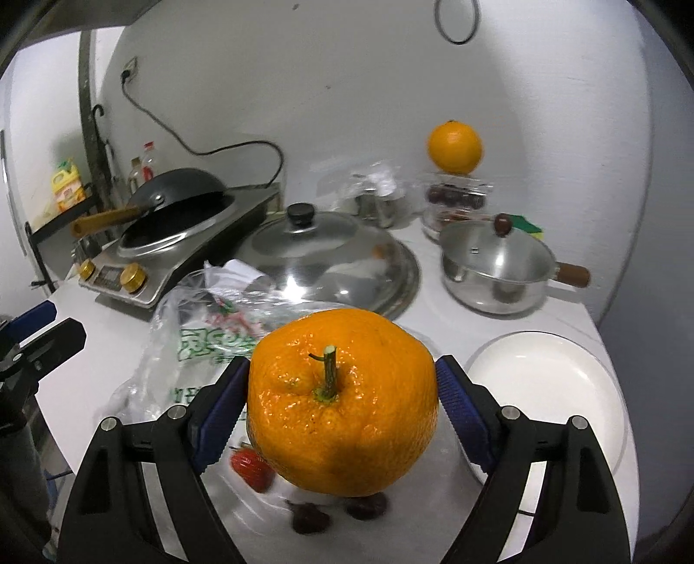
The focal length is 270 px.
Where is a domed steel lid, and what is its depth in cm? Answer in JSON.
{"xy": [324, 255], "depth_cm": 32.5}
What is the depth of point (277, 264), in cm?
32.1
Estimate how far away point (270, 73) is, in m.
0.464
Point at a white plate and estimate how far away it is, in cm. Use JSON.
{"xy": [543, 375], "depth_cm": 20.1}
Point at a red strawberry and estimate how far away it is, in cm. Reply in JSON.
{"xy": [247, 463], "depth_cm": 15.5}
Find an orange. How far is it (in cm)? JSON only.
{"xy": [350, 443], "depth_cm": 7.4}
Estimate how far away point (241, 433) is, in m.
0.199
